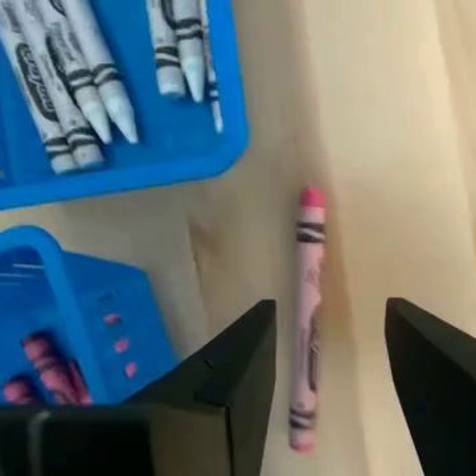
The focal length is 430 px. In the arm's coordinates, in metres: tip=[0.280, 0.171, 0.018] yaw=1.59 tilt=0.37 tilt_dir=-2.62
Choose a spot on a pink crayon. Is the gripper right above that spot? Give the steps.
Pink crayon: at (308, 265)
Where the gripper would land: (345, 295)
Gap right in the image ≈ -0.012 m
Gap up in the image ≈ 0.010 m
Image right, in the arm's axes = (cos(yaw), sin(yaw)) = (cos(1.59), sin(1.59)) = (-0.019, 1.000)
Image up, in the arm's axes = (-sin(yaw), cos(yaw)) = (-1.000, -0.019)
Move = gap right × image right + gap up × image up = -0.012 × (-0.019, 1.000) + 0.010 × (-1.000, -0.019) = (-0.010, -0.012) m
Goal = tip + move = (0.280, 0.171) + (-0.010, -0.012) = (0.270, 0.159) m
Distance to move = √((-0.010)² + (-0.012)²) = 0.016 m
Lined up (within 0.02 m)? 0.016 < 0.02, so yes
